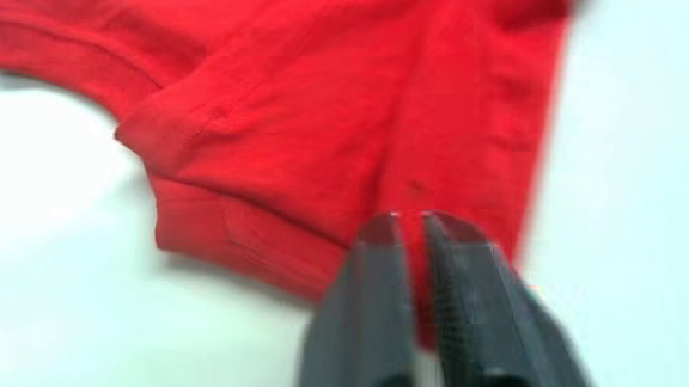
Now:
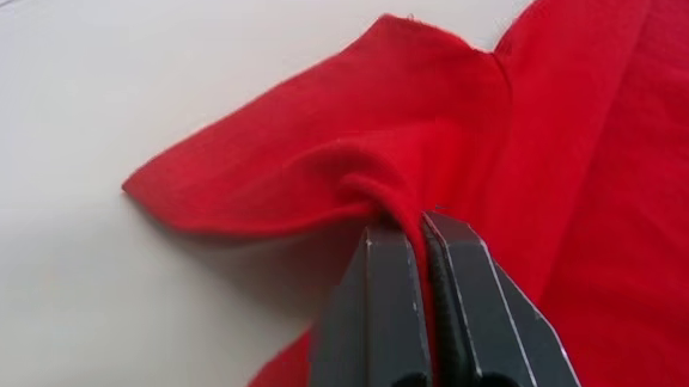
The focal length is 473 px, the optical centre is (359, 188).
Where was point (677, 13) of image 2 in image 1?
out of view
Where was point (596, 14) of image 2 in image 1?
out of view
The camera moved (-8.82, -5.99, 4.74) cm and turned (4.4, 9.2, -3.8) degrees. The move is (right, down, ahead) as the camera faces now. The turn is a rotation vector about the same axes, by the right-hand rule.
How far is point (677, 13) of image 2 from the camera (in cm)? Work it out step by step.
In image 1: out of view, so can't triangulate
Depth by eye ≈ 20.9 cm
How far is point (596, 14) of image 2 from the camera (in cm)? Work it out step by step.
In image 1: out of view, so can't triangulate
Depth by eye ≈ 19.6 cm
